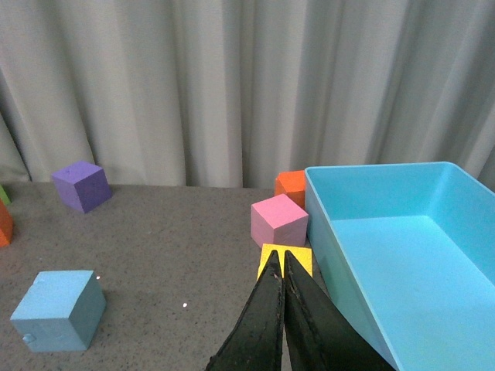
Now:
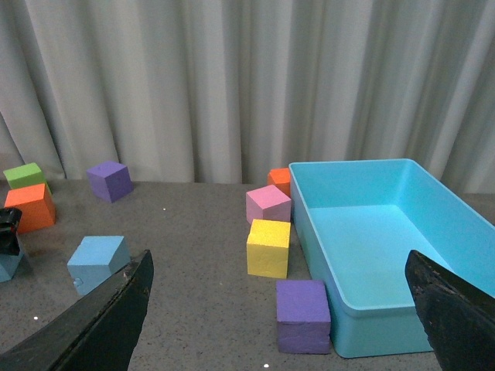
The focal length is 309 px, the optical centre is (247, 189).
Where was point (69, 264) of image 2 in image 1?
[14, 318]
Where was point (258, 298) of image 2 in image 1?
hidden
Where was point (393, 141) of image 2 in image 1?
[423, 138]
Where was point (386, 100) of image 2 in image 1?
[416, 89]
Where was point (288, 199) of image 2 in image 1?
[305, 214]
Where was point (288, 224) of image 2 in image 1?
[308, 251]
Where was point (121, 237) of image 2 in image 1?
[90, 272]
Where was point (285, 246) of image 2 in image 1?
hidden
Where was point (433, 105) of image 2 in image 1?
[473, 95]
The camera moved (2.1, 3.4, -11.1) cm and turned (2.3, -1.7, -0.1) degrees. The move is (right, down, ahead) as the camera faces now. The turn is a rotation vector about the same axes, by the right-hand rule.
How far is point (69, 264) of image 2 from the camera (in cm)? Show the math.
In image 1: (14, 318)
Lens distortion: small
With the camera's turn undone = (14, 318) rotated by (-2.3, 1.7, 0.1) degrees = (24, 329)
Parallax in y = 329 - 264 = 65 px
Pixels from centre = 329 - 189 = 140 px
Depth = (focal length × move down - pixels from centre × move ahead) / parallax = (309 × 3.4 - 140 × (-11.1)) / 65 = (1050.6 - (-1554)) / 65 = 2604.6 / 65 = 40.1 cm
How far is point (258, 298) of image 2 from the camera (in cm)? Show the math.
In image 1: hidden, so can't triangulate
Estimated depth ≈ 42.5 cm
